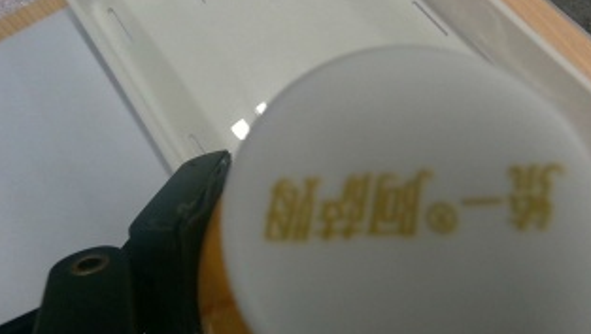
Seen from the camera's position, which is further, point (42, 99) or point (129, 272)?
point (42, 99)

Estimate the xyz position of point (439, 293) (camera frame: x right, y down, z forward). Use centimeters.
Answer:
(2.2, 1.9, 6.1)

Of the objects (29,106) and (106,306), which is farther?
(29,106)

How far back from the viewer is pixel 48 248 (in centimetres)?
23.5

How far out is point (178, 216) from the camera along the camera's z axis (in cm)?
7.7

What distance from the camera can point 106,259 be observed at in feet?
0.250

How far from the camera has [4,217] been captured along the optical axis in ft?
0.796

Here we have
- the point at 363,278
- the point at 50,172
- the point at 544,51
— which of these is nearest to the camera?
the point at 363,278

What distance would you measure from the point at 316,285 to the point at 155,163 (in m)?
0.204

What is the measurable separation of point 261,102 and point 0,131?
6.31 inches

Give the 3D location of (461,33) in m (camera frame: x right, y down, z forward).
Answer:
(0.109, -0.088, 0.260)

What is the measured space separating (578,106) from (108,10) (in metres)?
0.300

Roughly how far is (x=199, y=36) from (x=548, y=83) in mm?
218

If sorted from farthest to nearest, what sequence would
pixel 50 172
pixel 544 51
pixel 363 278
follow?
1. pixel 50 172
2. pixel 544 51
3. pixel 363 278

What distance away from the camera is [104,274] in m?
0.072

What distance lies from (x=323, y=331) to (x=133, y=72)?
0.246 meters

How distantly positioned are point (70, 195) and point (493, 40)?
0.269m

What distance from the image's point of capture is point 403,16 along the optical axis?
0.887 ft

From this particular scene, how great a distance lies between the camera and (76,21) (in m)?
0.283

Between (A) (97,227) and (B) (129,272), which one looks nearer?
(B) (129,272)

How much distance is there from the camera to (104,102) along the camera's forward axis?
263mm

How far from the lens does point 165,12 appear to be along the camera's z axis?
28.0 centimetres

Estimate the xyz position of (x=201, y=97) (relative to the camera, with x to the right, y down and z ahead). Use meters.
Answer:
(-0.058, -0.044, 0.259)
